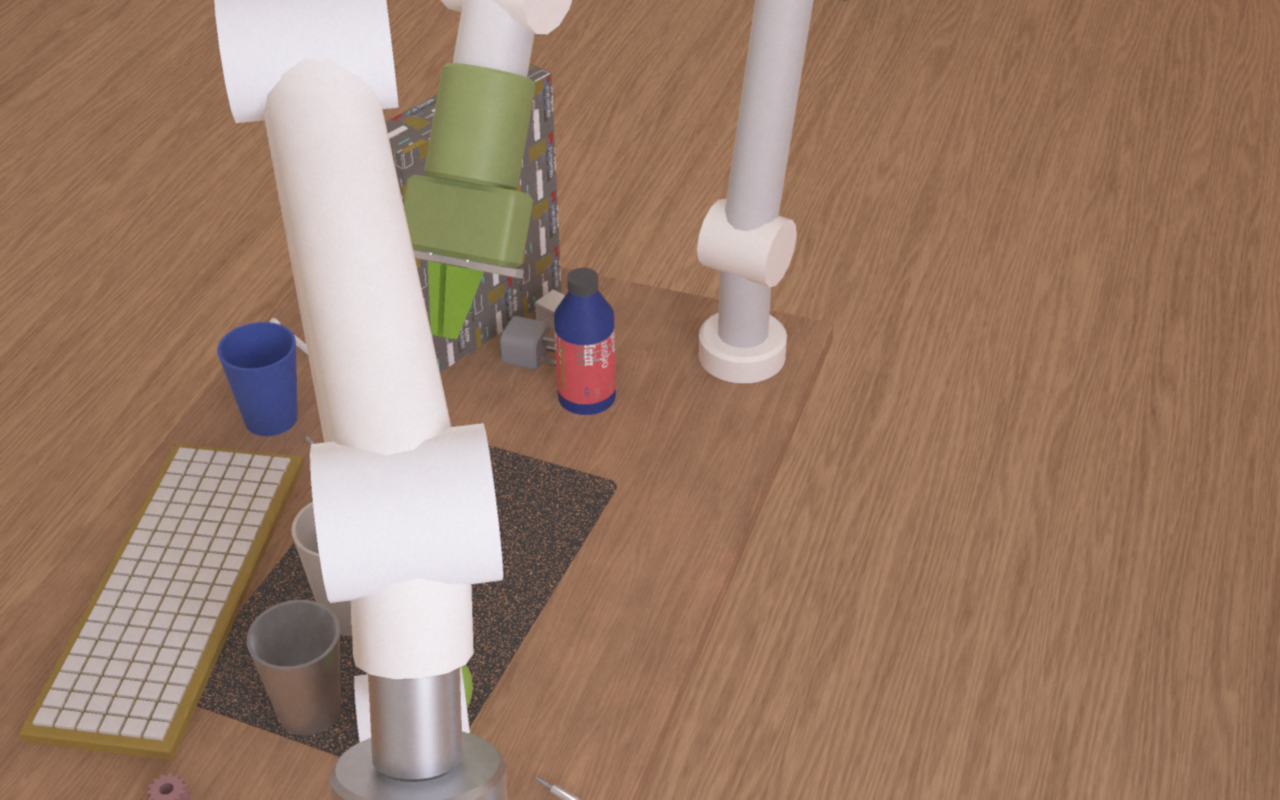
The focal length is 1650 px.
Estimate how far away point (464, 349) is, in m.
1.735
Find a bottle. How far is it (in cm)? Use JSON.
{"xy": [585, 346], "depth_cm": 161.1}
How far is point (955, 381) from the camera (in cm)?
284.1
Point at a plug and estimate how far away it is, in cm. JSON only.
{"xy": [526, 343], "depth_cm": 169.9}
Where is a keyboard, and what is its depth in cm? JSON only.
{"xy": [165, 605], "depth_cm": 145.2}
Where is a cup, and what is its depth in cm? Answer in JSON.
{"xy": [296, 643], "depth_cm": 136.7}
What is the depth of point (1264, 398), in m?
2.803
